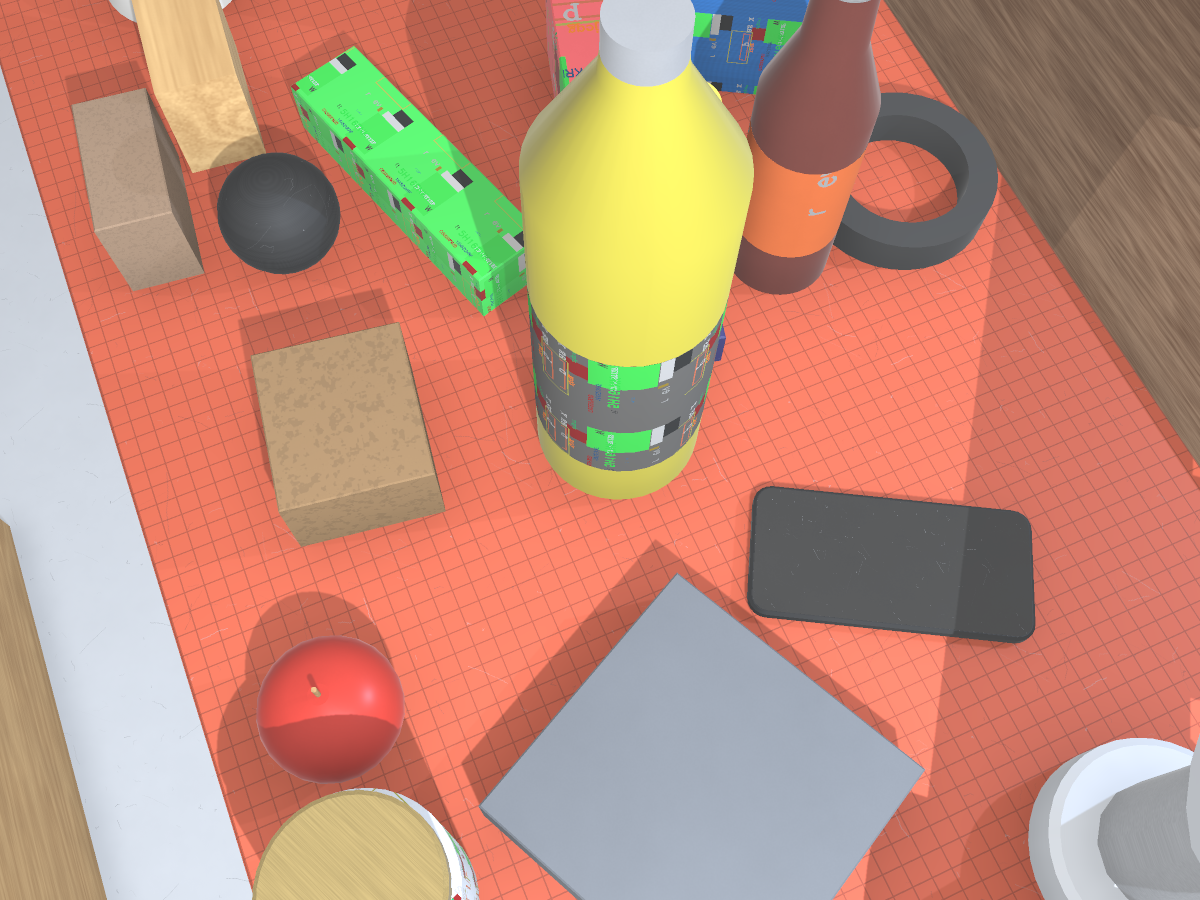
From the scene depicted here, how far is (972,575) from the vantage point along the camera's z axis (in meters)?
0.63

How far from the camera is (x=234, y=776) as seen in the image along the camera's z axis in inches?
23.18

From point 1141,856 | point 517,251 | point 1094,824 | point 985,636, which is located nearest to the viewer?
point 1141,856

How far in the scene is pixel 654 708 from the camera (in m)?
0.57

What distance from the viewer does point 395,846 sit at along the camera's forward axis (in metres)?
0.46

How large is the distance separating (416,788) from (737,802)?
0.512 feet

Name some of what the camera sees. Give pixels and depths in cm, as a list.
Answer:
- phone [891, 564]: 62.9 cm
- bottle [630, 251]: 43.1 cm

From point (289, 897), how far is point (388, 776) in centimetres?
13.5

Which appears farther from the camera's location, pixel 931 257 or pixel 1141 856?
pixel 931 257

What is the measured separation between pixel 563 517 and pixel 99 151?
0.32 meters

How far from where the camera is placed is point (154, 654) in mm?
1415

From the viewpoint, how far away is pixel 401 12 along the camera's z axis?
2.555ft

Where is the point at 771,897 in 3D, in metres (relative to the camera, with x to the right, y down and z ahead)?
(0.076, 0.197, 0.534)

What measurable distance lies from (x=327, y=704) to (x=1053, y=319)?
1.490 ft

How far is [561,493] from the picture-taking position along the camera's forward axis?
0.65 m

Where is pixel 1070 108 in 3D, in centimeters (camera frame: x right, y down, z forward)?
(35.9, -26.1, 92.6)

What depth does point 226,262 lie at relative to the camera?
703mm

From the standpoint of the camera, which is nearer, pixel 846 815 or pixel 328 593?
pixel 846 815
